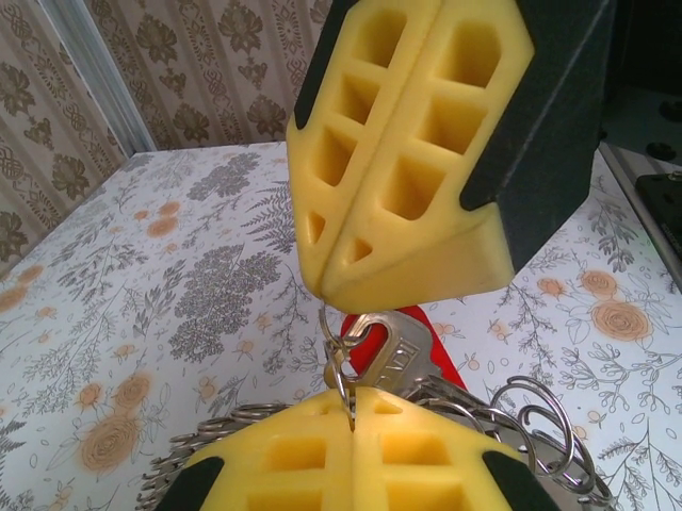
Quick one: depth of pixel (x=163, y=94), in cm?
Maybe 69.7 cm.
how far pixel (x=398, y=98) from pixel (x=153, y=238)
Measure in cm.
About 49.6 cm.
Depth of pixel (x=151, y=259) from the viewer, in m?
The depth is 0.477 m.
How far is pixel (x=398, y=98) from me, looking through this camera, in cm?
Roughly 7.5 cm.
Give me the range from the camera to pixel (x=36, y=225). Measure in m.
0.582 m or so.
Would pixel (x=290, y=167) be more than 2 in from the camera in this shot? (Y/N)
Y
